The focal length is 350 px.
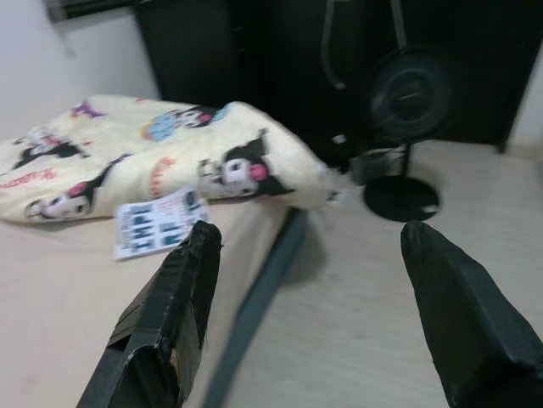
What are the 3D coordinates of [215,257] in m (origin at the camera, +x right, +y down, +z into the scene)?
(-0.018, 0.016, 0.104)

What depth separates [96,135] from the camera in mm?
1103

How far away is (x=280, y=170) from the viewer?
83.7 cm

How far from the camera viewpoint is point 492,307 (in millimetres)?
68

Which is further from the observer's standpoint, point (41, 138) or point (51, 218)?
point (41, 138)

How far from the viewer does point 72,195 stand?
79.3 centimetres

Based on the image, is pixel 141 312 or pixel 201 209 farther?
pixel 201 209

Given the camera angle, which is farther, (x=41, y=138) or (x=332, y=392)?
(x=41, y=138)

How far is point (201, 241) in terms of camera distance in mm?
91

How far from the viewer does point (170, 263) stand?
0.08 meters

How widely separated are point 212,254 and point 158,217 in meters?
0.74

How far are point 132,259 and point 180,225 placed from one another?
0.394 ft

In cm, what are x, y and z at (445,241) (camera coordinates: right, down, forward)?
(4.4, 1.0, 9.1)

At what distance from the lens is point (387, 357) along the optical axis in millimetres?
938

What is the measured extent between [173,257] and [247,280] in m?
0.79

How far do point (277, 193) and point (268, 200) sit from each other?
50mm

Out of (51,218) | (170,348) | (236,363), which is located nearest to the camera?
(170,348)

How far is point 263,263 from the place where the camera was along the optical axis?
94.9 cm

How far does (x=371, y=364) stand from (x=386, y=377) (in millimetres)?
50

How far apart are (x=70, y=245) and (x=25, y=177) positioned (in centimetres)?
28.3

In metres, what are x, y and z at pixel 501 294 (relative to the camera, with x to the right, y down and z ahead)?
(0.046, 0.019, 0.072)

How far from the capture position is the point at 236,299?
81.6cm

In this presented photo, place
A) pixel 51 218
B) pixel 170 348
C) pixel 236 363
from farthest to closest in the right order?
pixel 236 363 → pixel 51 218 → pixel 170 348
